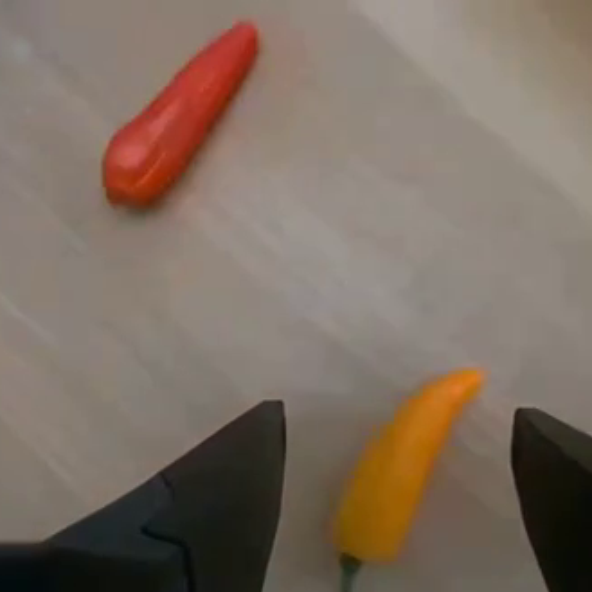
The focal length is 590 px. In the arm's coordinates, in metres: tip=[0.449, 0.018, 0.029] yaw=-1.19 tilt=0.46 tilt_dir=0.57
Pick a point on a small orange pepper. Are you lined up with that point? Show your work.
Small orange pepper: pixel (400, 472)
Spot straight below the gripper: (405, 418)
Offset right in the picture ≈ -0.001 m
Offset up in the picture ≈ -0.011 m
Picture right, in the arm's axes = (cos(yaw), sin(yaw)) = (cos(-1.19), sin(-1.19)) = (0.372, -0.928)
Picture up, in the arm's axes = (-sin(yaw), cos(yaw)) = (0.928, 0.372)
Move = offset right × picture right + offset up × picture up = -0.001 × (0.372, -0.928) + (-0.011) × (0.928, 0.372) = (-0.011, -0.003) m
Goal = tip + move = (0.449, 0.018) + (-0.011, -0.003) = (0.438, 0.015) m
Distance to move = √((-0.011)² + (-0.003)²) = 0.011 m
Lined up (within 0.02 m)? 0.011 < 0.02, so yes
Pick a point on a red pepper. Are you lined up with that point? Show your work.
Red pepper: pixel (177, 114)
Spot straight below the gripper: (405, 418)
Offset right in the picture ≈ -0.055 m
Offset up in the picture ≈ 0.074 m
Picture right, in the arm's axes = (cos(yaw), sin(yaw)) = (cos(-1.19), sin(-1.19)) = (0.372, -0.928)
Picture up, in the arm's axes = (-sin(yaw), cos(yaw)) = (0.928, 0.372)
Move = offset right × picture right + offset up × picture up = -0.055 × (0.372, -0.928) + 0.074 × (0.928, 0.372) = (0.048, 0.079) m
Goal = tip + move = (0.449, 0.018) + (0.048, 0.079) = (0.497, 0.097) m
Distance to move = √(0.048² + 0.079²) = 0.092 m
Lined up (within 0.02 m)? 0.092 ≥ 0.02, so no
